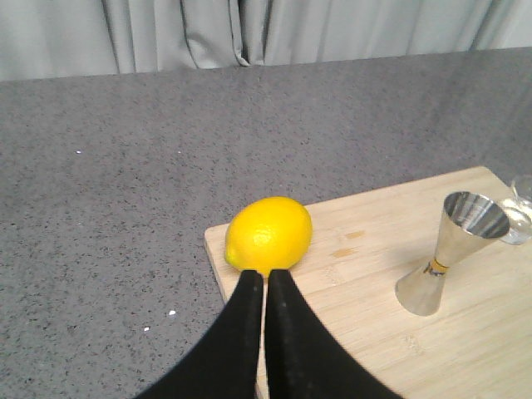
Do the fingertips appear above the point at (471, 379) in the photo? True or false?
true
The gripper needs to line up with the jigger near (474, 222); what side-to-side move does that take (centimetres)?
right by 16.4 cm
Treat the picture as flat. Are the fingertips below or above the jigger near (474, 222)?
below
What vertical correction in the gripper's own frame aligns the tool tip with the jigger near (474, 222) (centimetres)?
down by 6.9 cm
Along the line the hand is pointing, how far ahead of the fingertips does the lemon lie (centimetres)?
around 20.3 cm
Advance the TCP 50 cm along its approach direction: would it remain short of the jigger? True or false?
false
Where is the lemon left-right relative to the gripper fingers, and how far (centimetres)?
right by 0.5 cm
